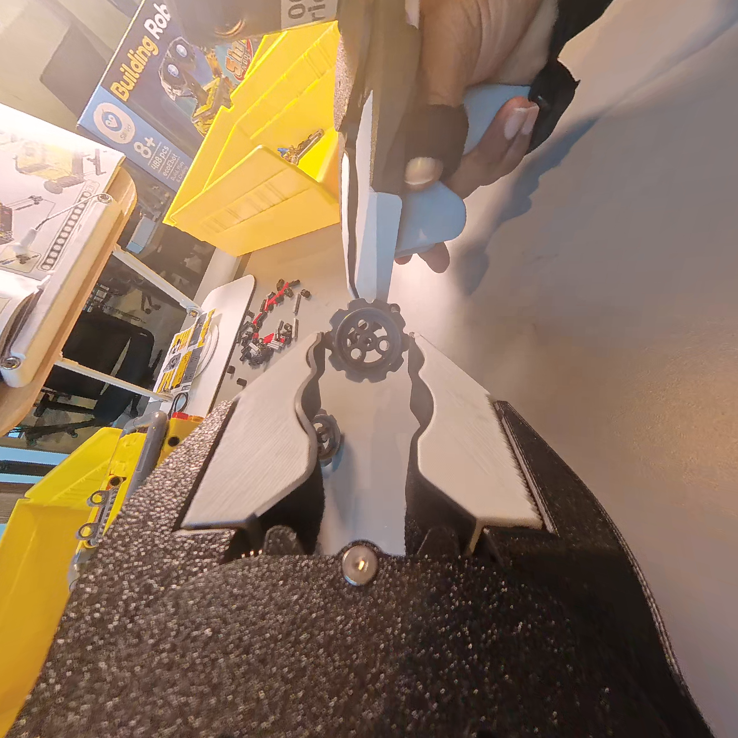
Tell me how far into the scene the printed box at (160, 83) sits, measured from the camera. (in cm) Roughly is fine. Its depth is about 45 centimeters.
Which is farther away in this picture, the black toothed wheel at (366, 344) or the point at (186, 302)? It's the point at (186, 302).
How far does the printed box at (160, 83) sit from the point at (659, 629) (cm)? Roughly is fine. Around 72 centimeters.
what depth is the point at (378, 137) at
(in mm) That's 127 millimeters.
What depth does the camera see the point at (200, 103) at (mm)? Looks like 486 millimeters.
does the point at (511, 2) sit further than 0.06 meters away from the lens yes
